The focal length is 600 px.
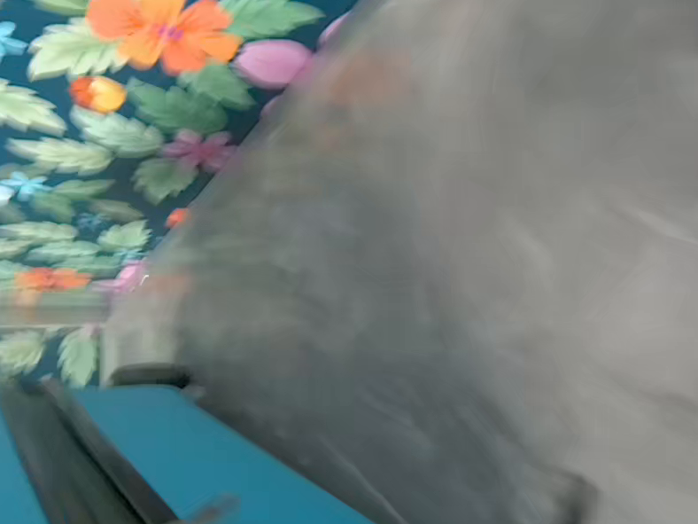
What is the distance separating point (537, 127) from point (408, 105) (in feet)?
0.23

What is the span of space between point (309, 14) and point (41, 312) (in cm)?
62.4

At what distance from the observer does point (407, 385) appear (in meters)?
0.25

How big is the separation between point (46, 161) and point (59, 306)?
38.7 centimetres

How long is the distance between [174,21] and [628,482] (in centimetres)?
29.1

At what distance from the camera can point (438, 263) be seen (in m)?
0.23

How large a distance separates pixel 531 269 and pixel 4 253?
58.1 cm

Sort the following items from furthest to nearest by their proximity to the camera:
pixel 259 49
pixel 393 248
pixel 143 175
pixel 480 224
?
pixel 143 175 → pixel 259 49 → pixel 393 248 → pixel 480 224

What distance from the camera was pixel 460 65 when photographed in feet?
0.74

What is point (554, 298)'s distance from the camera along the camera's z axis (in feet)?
0.62

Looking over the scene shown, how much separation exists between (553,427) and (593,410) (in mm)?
16

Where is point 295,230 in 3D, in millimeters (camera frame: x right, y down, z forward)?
(-29, -17, 334)

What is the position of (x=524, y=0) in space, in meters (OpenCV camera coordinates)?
(0.060, -0.084, 0.202)

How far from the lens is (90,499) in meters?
0.18

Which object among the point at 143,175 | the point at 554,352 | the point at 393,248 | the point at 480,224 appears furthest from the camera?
the point at 143,175

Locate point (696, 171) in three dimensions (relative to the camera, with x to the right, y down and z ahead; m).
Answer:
(0.089, -0.022, 0.154)

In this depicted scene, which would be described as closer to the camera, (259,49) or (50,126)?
(259,49)

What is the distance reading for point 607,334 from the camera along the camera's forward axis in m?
0.17

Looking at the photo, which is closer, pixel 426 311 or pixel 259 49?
pixel 426 311

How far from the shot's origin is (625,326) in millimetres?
168

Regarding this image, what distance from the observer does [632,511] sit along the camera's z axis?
0.17m

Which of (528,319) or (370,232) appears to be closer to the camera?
(528,319)

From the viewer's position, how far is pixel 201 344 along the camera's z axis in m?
0.46
